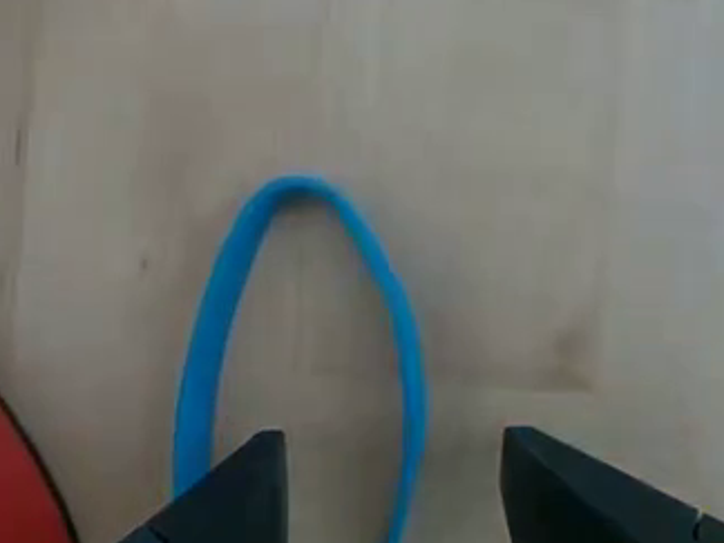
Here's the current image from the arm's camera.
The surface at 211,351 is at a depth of 11.5 cm.
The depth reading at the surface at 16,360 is 11.6 cm.
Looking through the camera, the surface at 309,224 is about 11.7 cm away.
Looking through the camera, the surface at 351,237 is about 11.7 cm away.
